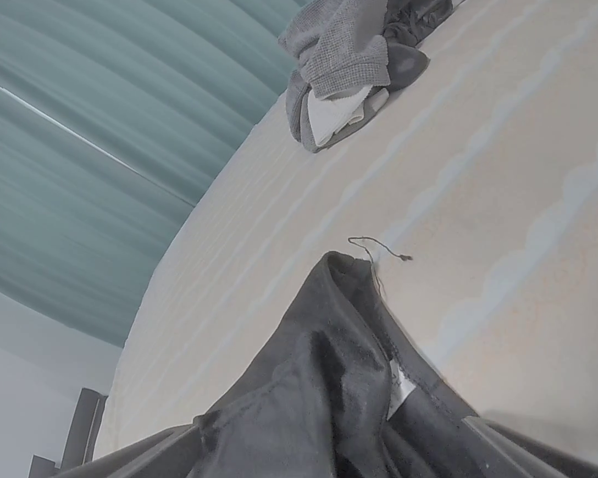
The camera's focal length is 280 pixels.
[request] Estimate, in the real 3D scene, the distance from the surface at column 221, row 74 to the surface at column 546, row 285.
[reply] 159.4 cm.
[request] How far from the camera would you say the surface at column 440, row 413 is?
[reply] 9.2 cm.
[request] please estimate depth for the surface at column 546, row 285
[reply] 8.6 cm.
